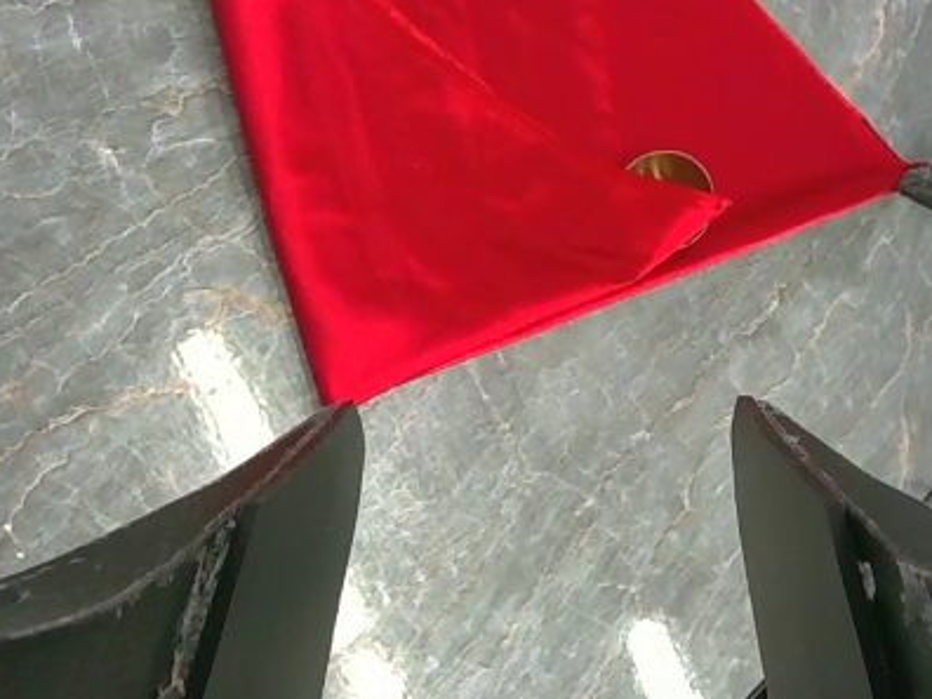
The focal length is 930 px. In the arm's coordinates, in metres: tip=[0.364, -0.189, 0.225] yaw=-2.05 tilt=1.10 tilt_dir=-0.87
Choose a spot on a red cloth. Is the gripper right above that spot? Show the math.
Red cloth: at (471, 17)
Spot straight below the gripper: (184, 404)
Gap right in the picture: about 0.113 m
Gap up in the picture: about 0.166 m
Picture right, in the arm's axes = (cos(yaw), sin(yaw)) = (cos(-2.05), sin(-2.05)) = (-0.461, -0.887)
Picture up, in the arm's axes = (-sin(yaw), cos(yaw)) = (0.887, -0.461)
Move = gap right * picture right + gap up * picture up = 0.113 * (-0.461, -0.887) + 0.166 * (0.887, -0.461) = (0.095, -0.177) m
Goal = tip + move = (0.364, -0.189) + (0.095, -0.177) = (0.459, -0.366) m
Distance to move = sqrt(0.095^2 + (-0.177)^2) = 0.201 m
Lined up (within 0.02 m)? 0.201 >= 0.02, so no
